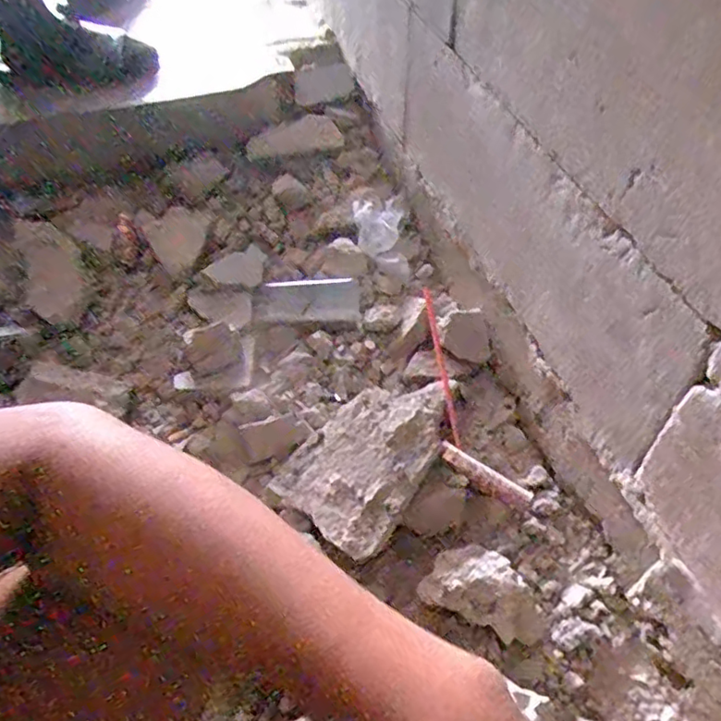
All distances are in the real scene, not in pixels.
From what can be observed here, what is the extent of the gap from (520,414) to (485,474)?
3.92 inches

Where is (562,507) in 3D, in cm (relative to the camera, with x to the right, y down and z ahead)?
(23.5, 17.2, 72.2)

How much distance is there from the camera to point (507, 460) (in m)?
0.77

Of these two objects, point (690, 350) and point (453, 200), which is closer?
point (690, 350)

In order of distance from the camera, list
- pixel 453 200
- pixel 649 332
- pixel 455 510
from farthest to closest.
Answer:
pixel 453 200, pixel 455 510, pixel 649 332

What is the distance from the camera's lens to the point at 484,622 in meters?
0.64

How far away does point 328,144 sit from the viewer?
0.98 m

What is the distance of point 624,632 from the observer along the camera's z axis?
64.2 cm

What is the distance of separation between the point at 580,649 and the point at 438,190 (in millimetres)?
622

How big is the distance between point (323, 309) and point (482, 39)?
0.43 meters

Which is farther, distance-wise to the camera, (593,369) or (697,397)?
(593,369)

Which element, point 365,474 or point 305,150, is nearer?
point 365,474

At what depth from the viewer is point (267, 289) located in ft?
3.02

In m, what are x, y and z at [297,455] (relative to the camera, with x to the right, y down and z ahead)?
(-0.077, 0.115, 0.754)

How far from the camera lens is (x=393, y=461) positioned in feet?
2.30

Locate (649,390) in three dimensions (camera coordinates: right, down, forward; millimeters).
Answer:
(243, 25, 522)

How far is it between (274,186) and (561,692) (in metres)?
0.81

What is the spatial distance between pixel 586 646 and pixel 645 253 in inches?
15.86

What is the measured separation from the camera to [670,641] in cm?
58.4

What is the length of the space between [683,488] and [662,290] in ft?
0.55

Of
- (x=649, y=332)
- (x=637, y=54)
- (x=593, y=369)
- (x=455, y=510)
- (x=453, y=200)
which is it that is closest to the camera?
(x=637, y=54)

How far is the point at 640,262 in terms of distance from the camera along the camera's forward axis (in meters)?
0.50

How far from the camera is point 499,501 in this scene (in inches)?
28.49
